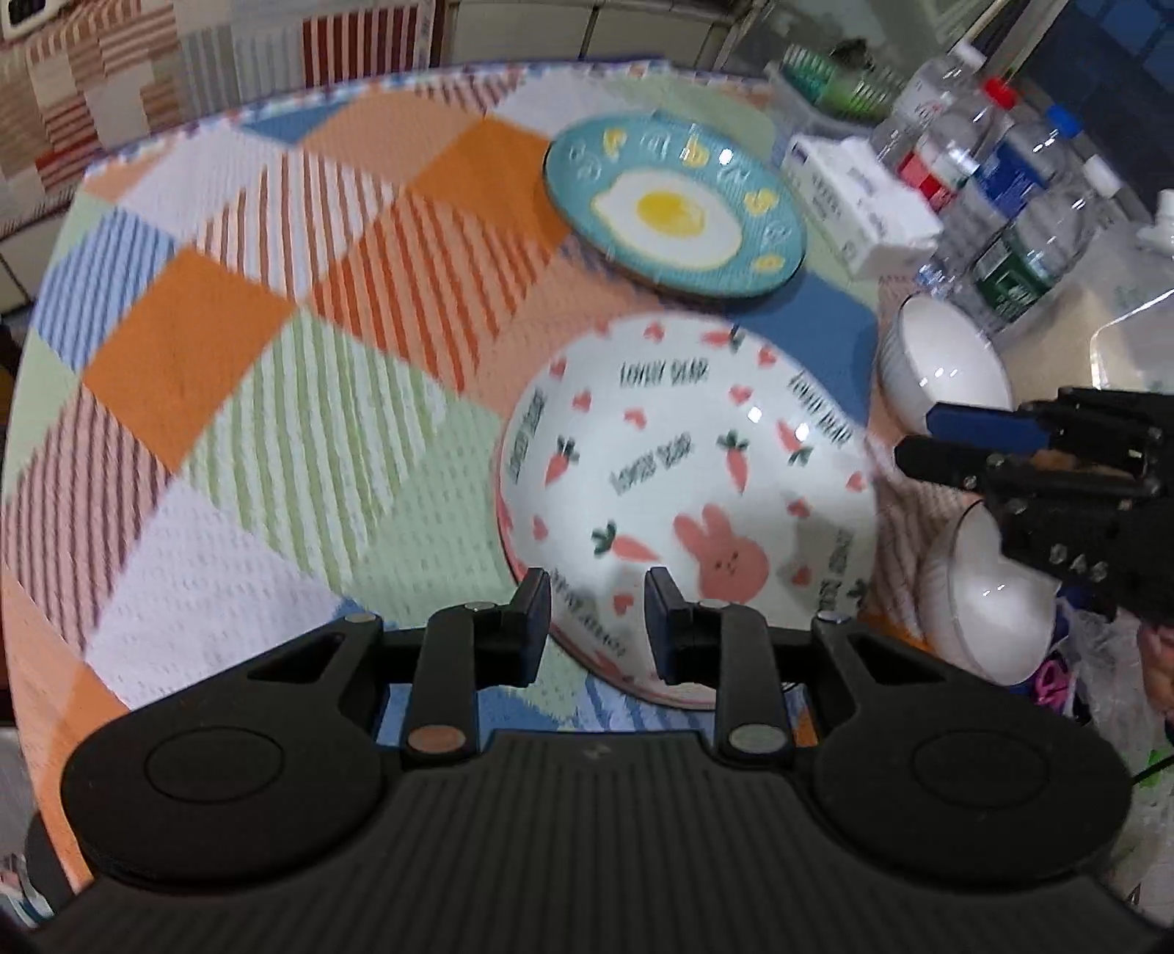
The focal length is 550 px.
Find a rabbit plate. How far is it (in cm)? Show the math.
Location: (683, 470)
Endpoints: (579, 337), (760, 611)
Apparent span = √((760 - 579)² + (611 - 337)²) = 328 px
Actual span ≈ 16.1 cm
Depth = focal length · actual span / apparent span = 550 · 16.1 / 328 = 27.0 cm
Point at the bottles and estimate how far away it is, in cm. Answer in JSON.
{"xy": [1028, 221], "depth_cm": 29.3}
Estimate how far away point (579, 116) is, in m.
0.42
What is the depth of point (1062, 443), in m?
0.17
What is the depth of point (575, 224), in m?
0.32
